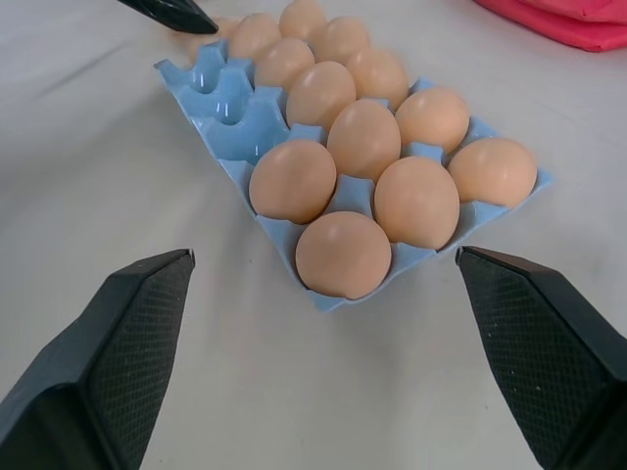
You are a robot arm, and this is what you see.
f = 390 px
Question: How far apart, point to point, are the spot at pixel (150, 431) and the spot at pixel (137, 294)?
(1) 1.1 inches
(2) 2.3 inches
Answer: (1)

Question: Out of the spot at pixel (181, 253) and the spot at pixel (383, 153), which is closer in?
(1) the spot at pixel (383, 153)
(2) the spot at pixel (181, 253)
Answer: (2)

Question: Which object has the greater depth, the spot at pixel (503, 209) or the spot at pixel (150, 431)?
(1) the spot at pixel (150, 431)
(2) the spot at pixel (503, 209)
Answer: (2)

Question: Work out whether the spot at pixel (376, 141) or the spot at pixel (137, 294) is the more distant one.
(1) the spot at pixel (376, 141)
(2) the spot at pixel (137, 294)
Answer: (1)

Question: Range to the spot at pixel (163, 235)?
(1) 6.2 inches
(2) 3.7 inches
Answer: (1)

